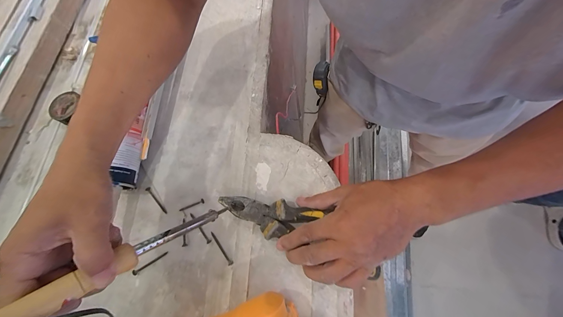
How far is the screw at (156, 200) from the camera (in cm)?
33.4
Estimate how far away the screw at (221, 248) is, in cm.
30.3
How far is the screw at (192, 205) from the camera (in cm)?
32.6
